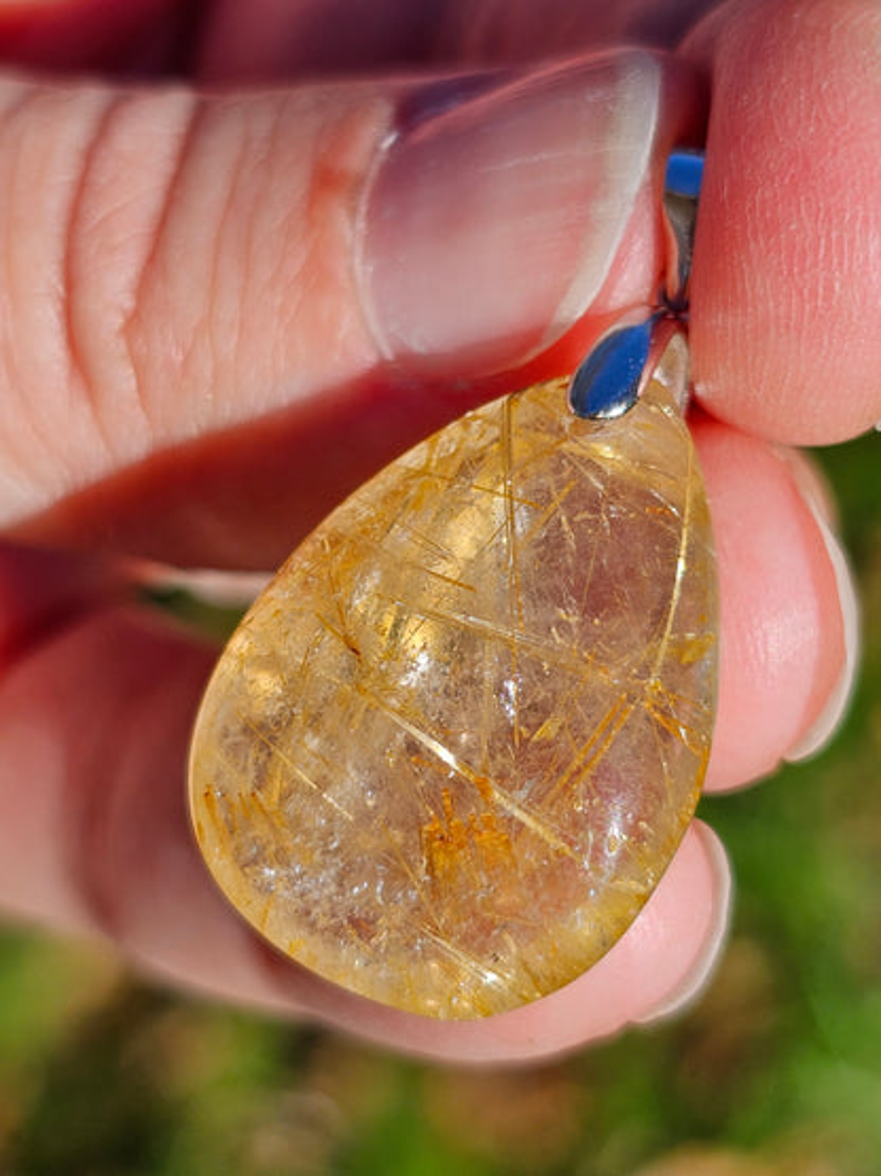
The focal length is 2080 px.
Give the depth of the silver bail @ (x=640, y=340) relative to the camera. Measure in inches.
3.5 inches from the camera.
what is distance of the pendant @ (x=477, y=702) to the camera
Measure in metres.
It's 0.085 metres away.
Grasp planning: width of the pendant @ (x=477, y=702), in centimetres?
About 2.0 centimetres across.
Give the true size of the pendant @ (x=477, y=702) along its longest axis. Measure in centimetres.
It measures roughly 3.0 centimetres.
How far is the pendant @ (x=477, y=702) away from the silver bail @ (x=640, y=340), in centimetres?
Estimated: 1.7 centimetres.
